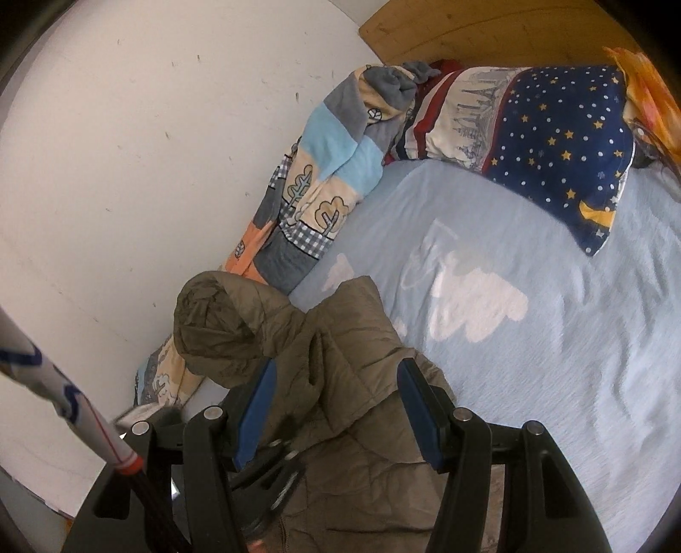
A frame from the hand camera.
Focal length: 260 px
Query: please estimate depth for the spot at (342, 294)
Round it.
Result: about 37 cm
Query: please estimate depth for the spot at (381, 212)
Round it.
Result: about 55 cm
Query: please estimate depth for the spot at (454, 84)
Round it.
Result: about 41 cm
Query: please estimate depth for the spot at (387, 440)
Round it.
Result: about 23 cm
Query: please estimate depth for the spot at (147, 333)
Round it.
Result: about 114 cm
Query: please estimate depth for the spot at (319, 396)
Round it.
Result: about 28 cm
